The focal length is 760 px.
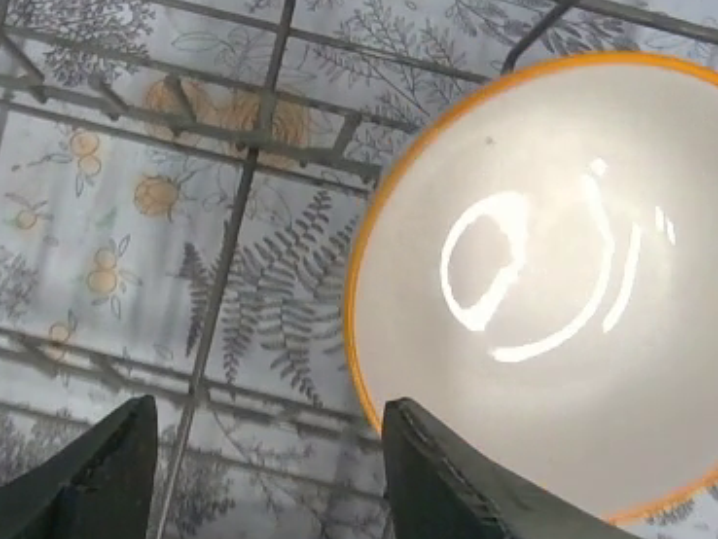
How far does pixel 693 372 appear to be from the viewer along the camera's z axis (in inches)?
7.73

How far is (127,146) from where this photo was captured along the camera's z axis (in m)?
0.329

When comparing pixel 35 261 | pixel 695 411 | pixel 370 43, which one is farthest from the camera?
pixel 370 43

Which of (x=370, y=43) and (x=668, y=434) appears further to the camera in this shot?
(x=370, y=43)

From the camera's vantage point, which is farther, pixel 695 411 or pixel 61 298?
pixel 61 298

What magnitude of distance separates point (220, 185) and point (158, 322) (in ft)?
0.216

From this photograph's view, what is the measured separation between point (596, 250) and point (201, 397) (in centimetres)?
19.2

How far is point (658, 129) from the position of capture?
18.1 cm

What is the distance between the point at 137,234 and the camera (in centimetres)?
32.8

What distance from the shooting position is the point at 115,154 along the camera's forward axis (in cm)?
32.8

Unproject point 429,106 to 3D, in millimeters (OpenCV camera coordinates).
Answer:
(30, -72, 345)

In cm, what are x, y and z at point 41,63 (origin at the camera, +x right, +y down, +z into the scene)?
(-13.9, -9.1, 32.5)

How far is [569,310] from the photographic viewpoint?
19.8 cm

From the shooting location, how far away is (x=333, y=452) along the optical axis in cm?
33.4

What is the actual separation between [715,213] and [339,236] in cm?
17.4

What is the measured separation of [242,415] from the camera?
12.96 inches

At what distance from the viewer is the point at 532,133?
0.174 metres

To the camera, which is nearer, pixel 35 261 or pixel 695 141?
pixel 695 141

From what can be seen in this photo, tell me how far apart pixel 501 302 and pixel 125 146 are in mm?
202

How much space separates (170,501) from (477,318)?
7.63 inches

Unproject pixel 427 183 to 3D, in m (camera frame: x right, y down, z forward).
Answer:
(0.014, -0.018, 0.168)

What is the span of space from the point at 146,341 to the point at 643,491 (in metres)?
0.212

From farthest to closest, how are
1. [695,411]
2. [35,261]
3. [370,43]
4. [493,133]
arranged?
1. [370,43]
2. [35,261]
3. [695,411]
4. [493,133]
